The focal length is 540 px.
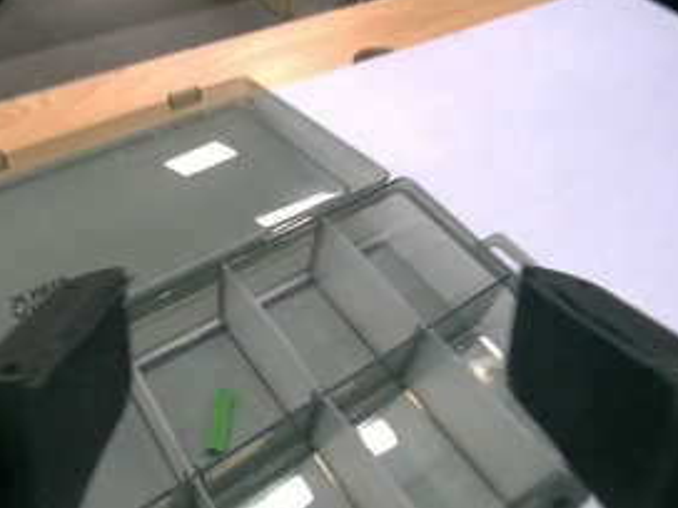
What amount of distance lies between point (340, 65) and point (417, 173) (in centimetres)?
14.2

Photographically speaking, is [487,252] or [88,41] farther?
[88,41]

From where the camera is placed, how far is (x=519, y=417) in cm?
23.3

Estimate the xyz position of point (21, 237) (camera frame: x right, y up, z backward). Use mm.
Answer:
(-149, 8, -236)

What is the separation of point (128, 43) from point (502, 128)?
1.46m

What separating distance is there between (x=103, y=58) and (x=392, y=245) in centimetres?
147.1

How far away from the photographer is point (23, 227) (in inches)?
9.44

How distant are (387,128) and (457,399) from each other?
0.622 feet

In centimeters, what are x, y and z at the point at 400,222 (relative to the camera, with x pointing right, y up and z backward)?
(2.8, 1.5, -26.6)

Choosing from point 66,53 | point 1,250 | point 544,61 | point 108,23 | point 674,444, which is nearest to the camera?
point 674,444

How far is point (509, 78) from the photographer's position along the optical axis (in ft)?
1.31

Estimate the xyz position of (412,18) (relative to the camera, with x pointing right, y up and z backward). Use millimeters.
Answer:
(60, 198, -472)

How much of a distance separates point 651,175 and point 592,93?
0.08 m

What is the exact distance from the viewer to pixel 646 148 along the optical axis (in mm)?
371

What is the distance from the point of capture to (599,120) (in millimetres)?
383

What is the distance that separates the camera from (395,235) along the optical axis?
0.27 metres

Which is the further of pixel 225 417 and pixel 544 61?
pixel 544 61

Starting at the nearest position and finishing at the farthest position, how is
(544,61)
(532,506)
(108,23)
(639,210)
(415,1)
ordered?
(532,506)
(639,210)
(544,61)
(415,1)
(108,23)

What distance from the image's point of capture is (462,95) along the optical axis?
14.80 inches

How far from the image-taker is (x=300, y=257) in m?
0.24

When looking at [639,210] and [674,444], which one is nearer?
[674,444]

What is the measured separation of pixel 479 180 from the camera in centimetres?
32.4

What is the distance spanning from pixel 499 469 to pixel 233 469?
9.7 cm
